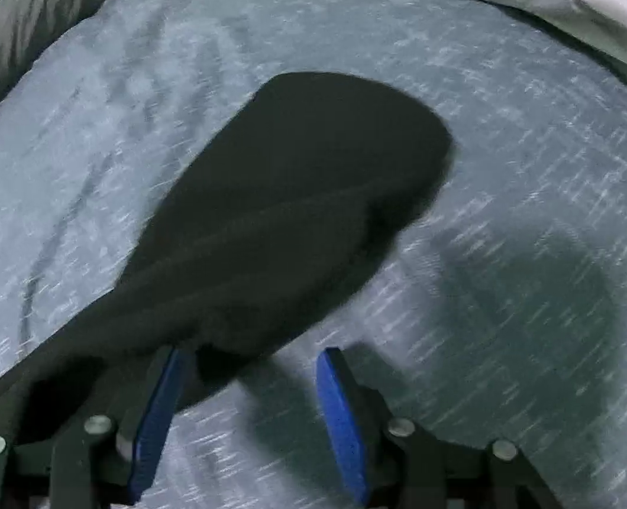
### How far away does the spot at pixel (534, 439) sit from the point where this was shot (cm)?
9.9 cm.

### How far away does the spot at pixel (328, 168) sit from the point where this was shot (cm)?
13.5 cm.

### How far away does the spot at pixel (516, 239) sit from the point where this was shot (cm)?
13.0 cm.

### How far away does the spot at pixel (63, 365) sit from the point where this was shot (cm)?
11.6 cm.

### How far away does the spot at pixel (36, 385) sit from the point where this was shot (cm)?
11.2 cm.

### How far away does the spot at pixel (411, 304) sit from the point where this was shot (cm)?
13.7 cm.

